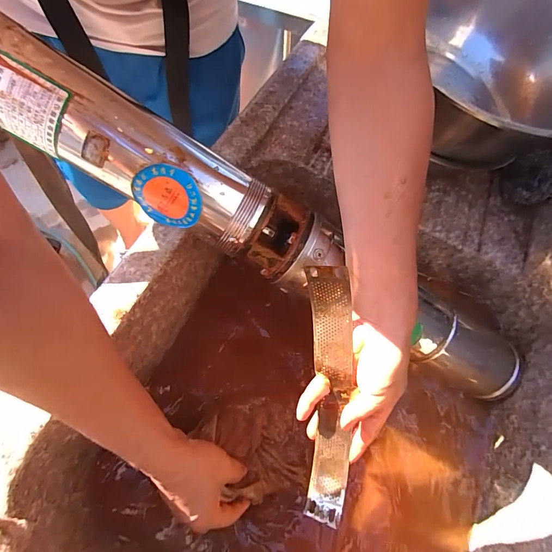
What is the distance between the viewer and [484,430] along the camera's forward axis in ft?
1.453

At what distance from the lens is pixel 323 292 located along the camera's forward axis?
318mm

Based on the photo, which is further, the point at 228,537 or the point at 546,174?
the point at 546,174

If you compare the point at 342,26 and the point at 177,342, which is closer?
the point at 342,26

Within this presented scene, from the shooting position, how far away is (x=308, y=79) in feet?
1.763

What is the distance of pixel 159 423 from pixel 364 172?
0.933 feet

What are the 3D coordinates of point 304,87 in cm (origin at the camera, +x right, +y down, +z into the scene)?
(4.5, -29.5, 52.9)

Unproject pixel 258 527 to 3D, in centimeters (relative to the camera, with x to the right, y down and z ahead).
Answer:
(-2.0, 29.6, 39.6)

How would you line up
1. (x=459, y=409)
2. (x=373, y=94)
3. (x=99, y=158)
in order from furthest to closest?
(x=459, y=409)
(x=99, y=158)
(x=373, y=94)

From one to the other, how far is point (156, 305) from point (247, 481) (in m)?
0.229

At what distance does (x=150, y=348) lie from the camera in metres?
0.416

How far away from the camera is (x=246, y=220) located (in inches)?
13.28

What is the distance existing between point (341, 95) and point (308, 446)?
39.4cm

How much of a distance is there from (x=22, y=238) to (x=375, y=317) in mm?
280

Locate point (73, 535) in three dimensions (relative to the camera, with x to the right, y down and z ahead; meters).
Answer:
(-0.194, 0.249, 0.323)

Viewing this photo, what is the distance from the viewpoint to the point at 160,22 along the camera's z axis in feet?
1.343

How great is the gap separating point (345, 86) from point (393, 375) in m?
0.254

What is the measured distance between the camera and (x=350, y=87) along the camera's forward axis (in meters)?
0.274

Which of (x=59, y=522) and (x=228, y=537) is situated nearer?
(x=59, y=522)

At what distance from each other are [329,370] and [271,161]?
11.40 inches

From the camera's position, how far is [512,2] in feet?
1.463

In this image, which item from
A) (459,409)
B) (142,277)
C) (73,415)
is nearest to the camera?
(73,415)

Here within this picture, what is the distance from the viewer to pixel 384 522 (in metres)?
0.400
